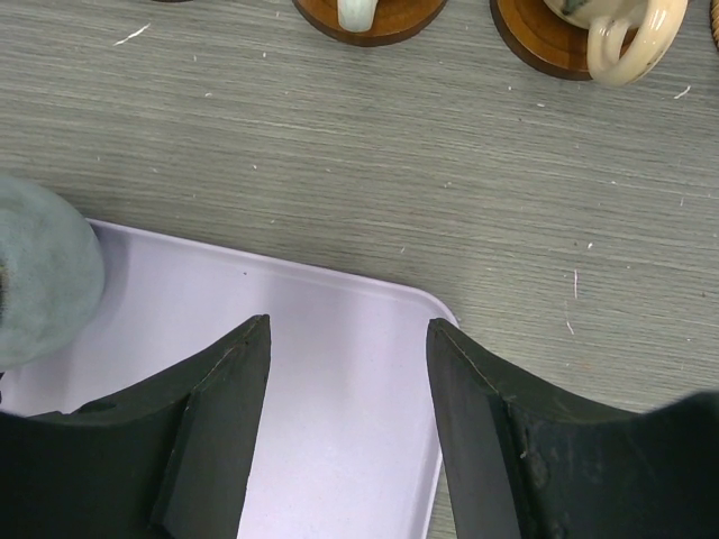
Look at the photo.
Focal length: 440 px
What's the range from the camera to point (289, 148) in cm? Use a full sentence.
From where the picture was taken, point (289, 148) is about 26.8 cm away.
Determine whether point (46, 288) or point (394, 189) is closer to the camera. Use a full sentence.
Of point (46, 288) and point (394, 189), the camera is closer to point (46, 288).
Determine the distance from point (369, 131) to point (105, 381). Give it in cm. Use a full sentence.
The segment joining point (369, 131) and point (105, 381) has a length of 21.7 cm.
